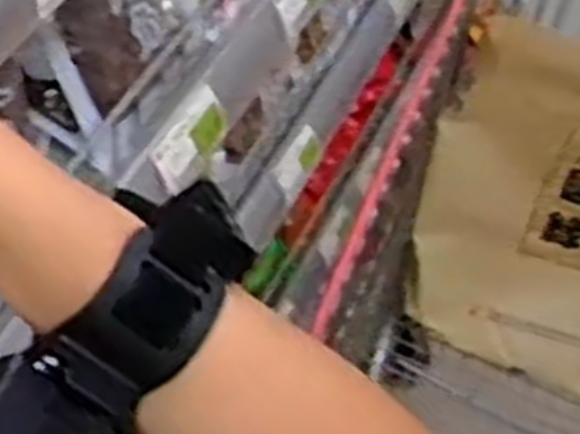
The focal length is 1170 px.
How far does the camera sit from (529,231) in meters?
1.311

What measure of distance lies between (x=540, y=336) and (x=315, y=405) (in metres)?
0.986

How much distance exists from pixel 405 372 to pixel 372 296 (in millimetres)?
90

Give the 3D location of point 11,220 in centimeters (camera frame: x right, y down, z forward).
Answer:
(-7.8, 0.1, 32.6)

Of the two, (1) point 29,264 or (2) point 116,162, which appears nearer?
(1) point 29,264

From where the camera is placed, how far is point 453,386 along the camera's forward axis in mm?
1303

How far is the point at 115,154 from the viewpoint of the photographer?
26.83 inches

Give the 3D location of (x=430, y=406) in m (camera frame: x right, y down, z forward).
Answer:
(0.153, 0.207, 1.293)

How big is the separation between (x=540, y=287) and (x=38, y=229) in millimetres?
1055

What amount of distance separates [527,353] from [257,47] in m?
0.531

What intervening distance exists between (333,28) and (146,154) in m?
0.448

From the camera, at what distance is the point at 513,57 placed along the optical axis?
1183mm

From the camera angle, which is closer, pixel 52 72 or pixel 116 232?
pixel 116 232

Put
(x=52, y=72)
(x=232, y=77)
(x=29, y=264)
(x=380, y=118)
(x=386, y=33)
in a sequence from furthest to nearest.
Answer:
(x=380, y=118)
(x=386, y=33)
(x=232, y=77)
(x=52, y=72)
(x=29, y=264)

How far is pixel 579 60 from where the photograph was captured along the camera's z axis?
1.182 meters

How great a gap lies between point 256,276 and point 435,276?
8.17 inches

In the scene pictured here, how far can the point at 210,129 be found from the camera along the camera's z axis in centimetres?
78.1

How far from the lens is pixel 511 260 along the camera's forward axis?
132.1 cm

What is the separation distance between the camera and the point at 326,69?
1.112m

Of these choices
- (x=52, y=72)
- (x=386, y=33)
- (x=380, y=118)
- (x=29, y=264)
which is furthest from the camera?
(x=380, y=118)

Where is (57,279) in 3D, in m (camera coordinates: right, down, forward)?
(-0.067, 0.018, 0.336)

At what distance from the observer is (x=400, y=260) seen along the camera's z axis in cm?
130.9

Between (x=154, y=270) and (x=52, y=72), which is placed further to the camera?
(x=52, y=72)
